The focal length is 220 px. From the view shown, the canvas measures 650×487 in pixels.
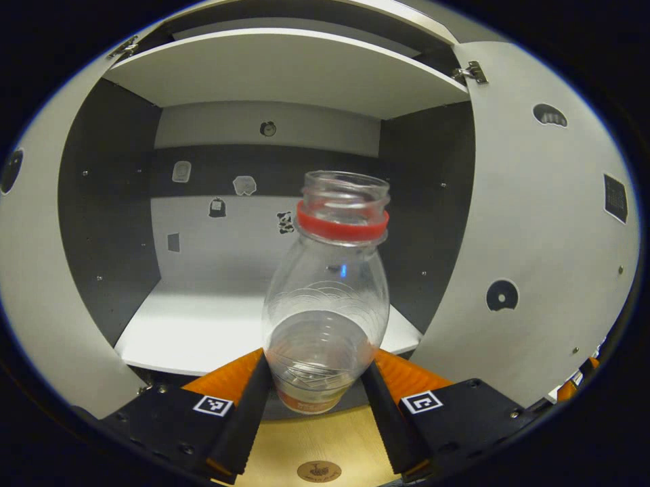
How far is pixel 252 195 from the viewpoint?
1.386ft

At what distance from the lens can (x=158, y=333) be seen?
235 millimetres

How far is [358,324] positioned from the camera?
0.089m

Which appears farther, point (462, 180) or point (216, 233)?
point (216, 233)

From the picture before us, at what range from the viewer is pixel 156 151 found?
0.312 meters

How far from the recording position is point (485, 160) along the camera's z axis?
0.643 feet

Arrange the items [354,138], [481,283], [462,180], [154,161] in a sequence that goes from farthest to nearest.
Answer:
[354,138] → [154,161] → [462,180] → [481,283]

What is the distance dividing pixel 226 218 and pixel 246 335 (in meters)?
0.272

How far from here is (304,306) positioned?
8.6cm

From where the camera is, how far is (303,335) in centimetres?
8.9

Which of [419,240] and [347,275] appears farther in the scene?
[419,240]

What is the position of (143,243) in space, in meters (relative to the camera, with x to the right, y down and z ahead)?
(-0.362, -0.001, 0.321)

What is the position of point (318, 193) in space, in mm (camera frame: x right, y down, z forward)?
(-2, -20, 75)

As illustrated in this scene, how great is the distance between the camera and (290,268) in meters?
0.089

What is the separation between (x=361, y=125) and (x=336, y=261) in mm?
485

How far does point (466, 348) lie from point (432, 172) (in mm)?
305

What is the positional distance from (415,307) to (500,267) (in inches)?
7.43

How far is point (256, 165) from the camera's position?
1.320 ft

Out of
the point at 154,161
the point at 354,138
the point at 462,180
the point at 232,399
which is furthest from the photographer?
the point at 354,138

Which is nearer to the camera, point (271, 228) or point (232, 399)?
point (232, 399)

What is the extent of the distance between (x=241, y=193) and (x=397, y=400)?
0.446 meters

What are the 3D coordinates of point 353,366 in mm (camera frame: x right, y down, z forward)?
(16, 73, 96)

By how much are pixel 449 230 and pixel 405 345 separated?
0.688ft
